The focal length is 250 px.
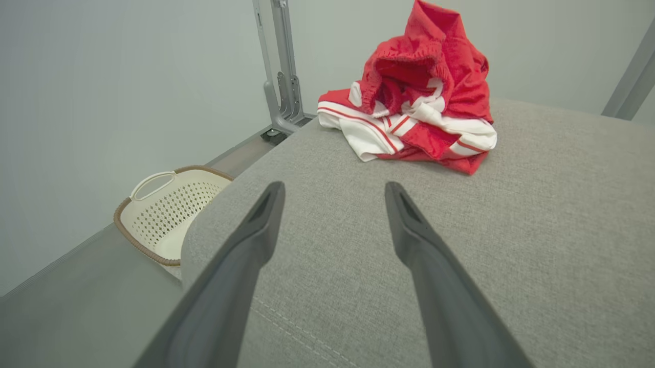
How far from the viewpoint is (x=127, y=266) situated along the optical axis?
0.602m

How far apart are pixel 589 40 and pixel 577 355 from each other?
2.372 ft

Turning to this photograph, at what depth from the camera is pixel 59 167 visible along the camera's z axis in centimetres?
48.5

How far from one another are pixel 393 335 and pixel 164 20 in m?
0.762

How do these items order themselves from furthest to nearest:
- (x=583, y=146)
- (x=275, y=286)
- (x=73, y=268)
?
(x=73, y=268)
(x=583, y=146)
(x=275, y=286)

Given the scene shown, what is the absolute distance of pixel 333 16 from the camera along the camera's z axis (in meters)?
0.804

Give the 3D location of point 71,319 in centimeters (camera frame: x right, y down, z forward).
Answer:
(-54.5, 30.9, 49.5)

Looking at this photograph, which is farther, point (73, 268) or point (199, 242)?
point (73, 268)

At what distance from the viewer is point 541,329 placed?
155mm

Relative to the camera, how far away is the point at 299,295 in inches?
7.73

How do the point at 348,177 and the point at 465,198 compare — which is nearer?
the point at 465,198

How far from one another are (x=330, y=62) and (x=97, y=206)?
806mm

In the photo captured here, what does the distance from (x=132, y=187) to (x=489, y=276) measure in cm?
75.3

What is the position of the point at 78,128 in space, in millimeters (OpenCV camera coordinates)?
(-518, -99, 496)

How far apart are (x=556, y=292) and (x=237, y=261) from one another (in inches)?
8.62

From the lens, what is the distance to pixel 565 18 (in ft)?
1.751

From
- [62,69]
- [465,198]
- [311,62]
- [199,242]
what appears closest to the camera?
[465,198]

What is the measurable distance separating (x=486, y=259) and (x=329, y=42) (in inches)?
33.91

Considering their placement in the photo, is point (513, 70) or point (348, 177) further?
point (513, 70)

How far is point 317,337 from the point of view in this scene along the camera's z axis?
179mm

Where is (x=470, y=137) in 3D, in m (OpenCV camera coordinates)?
(0.140, -0.037, 0.244)

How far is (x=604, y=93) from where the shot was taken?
1.858 ft

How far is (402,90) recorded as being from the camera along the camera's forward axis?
0.969 feet
